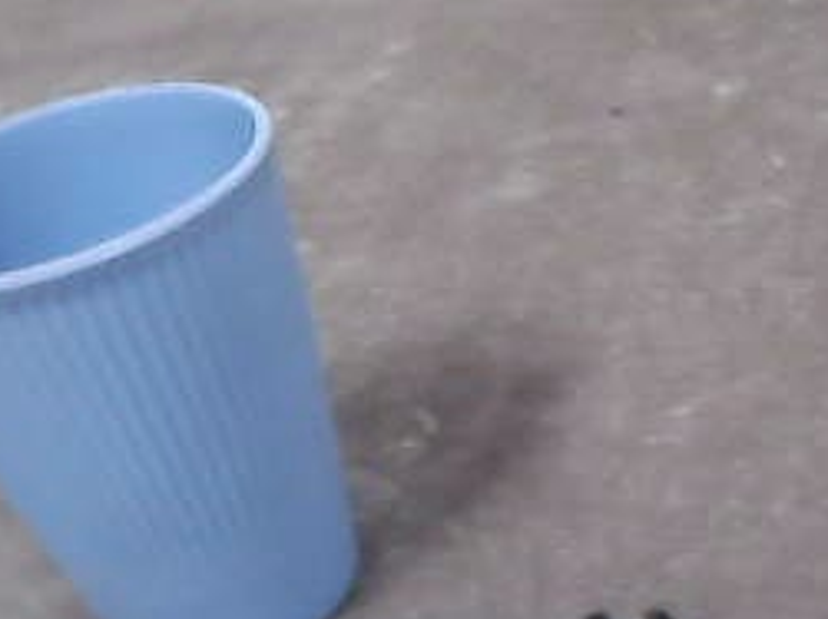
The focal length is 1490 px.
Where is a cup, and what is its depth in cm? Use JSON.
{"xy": [84, 269], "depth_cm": 25.4}
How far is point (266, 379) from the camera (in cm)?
29.1
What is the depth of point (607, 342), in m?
0.40
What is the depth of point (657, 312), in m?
0.41
